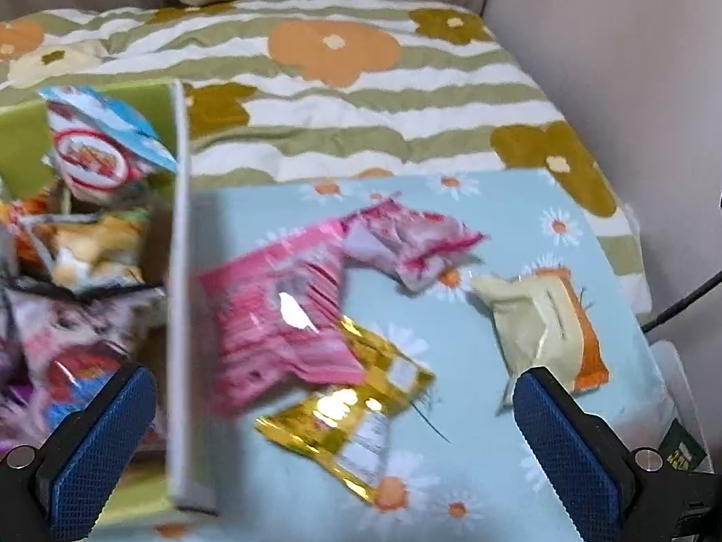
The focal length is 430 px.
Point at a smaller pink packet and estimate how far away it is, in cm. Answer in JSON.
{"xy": [392, 238], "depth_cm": 34.3}
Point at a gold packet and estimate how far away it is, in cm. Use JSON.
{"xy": [343, 424], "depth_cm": 25.5}
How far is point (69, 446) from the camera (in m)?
0.066
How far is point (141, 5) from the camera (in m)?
1.065
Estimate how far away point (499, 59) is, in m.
0.964
